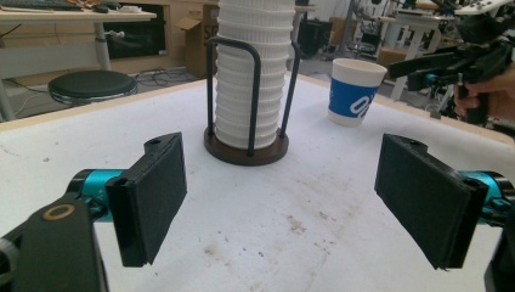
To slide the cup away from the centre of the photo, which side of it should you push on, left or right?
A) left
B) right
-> A
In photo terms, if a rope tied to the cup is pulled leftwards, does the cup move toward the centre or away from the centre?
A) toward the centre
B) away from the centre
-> A
